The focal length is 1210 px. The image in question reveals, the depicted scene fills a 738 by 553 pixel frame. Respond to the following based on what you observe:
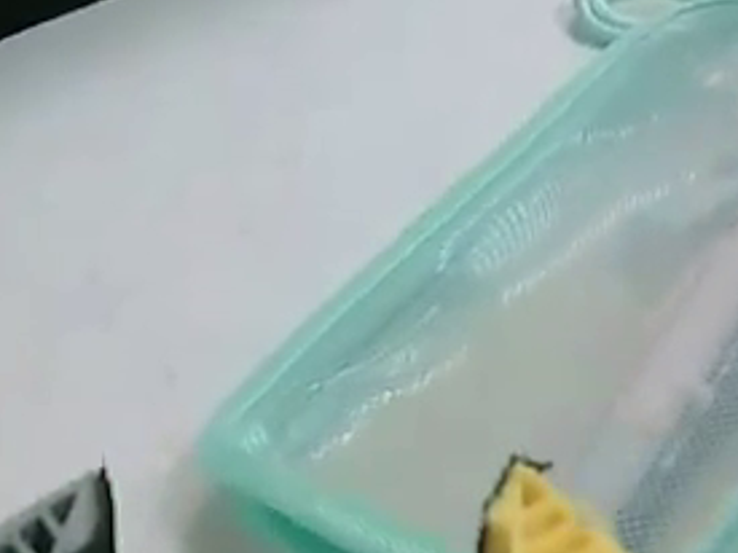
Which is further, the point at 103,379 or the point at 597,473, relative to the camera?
the point at 103,379

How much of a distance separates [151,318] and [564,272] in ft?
0.36

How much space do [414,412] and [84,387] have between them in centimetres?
8.9

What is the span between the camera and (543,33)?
0.41 meters

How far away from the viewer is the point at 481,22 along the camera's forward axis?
41.8 cm

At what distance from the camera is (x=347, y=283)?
329 millimetres

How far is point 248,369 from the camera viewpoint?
1.023ft

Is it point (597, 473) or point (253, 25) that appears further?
point (253, 25)

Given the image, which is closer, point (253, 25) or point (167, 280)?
point (167, 280)

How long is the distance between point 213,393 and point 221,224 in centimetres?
6.9

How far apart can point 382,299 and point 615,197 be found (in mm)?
73

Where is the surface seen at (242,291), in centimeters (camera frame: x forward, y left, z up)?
(33.5, 3.5, -0.4)

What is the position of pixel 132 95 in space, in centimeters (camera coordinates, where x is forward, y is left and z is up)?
(42.0, 8.3, 6.4)

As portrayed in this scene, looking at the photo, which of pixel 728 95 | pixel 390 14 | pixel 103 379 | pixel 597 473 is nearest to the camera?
pixel 597 473

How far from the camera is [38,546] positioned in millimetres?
116

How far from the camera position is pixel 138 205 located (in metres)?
0.37

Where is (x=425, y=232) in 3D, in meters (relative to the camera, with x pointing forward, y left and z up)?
(0.327, -0.015, 0.012)

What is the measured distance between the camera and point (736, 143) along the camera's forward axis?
0.35 m

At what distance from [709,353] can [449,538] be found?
0.08m

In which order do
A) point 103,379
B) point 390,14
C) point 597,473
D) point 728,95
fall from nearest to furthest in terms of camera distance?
point 597,473, point 103,379, point 728,95, point 390,14

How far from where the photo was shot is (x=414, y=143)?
373mm

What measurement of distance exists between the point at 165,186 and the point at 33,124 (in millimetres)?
71

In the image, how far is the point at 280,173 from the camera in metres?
0.37
